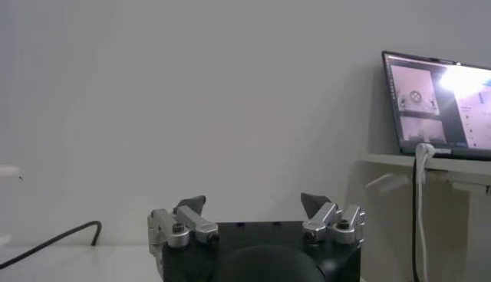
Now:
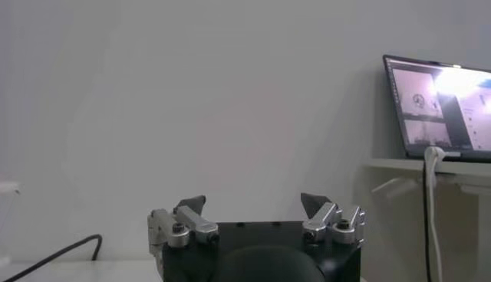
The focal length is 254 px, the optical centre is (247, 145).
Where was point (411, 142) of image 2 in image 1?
[405, 138]
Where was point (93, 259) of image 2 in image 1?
[92, 244]
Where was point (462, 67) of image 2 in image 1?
[462, 65]
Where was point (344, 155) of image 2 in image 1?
[339, 150]
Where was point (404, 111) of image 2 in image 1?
[401, 108]
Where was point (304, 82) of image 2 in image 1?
[302, 76]
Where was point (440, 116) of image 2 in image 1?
[437, 113]
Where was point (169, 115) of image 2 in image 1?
[167, 106]
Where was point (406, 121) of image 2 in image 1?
[402, 118]
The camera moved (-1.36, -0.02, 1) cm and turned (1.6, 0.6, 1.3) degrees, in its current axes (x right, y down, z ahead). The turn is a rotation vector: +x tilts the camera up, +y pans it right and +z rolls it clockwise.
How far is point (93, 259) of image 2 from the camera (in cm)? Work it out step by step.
Same point in image 1: (92, 244)
Lens distortion: small
With the camera's turn undone = (92, 244) rotated by (-1.6, -0.6, -1.3) degrees = (89, 257)
Shift in x = 89 - 93 = -4 px, too small to triangulate
Depth ≈ 48.7 cm
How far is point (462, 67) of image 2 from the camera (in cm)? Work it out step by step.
Same point in image 1: (462, 65)
Lens distortion: small
With the camera's turn undone = (462, 65) rotated by (-1.6, -0.6, -1.3) degrees = (454, 69)
Shift in x = 454 - 462 = -8 px, too small to triangulate
Depth ≈ 66.3 cm
